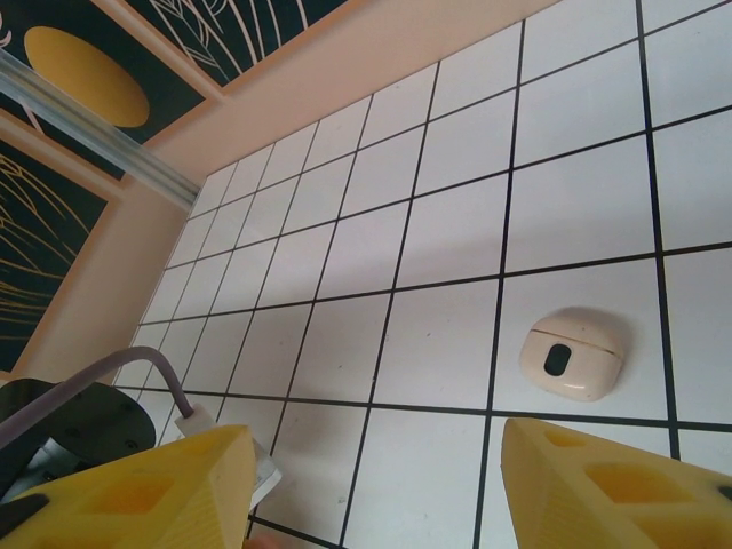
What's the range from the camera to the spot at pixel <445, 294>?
14.1 inches.
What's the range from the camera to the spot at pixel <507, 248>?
13.4 inches.
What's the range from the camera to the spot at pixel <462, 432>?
11.6 inches.
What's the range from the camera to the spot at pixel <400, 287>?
15.4 inches.
